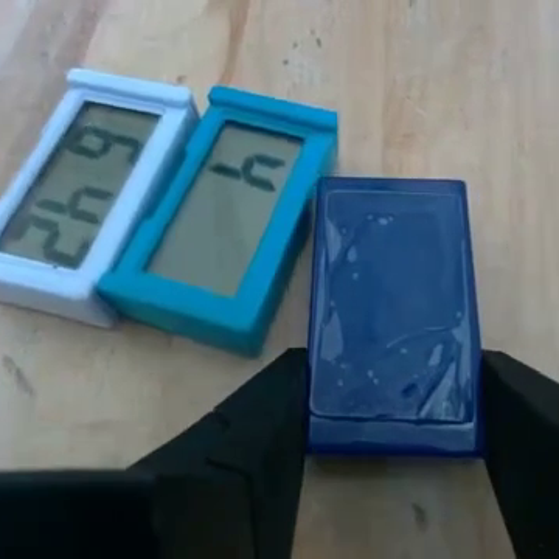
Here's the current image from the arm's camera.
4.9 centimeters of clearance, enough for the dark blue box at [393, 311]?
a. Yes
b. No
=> a. Yes
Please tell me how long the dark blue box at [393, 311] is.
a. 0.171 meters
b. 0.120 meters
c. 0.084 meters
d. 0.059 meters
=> d. 0.059 meters
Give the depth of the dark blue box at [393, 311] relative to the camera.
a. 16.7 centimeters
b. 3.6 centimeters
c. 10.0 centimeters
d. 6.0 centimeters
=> c. 10.0 centimeters
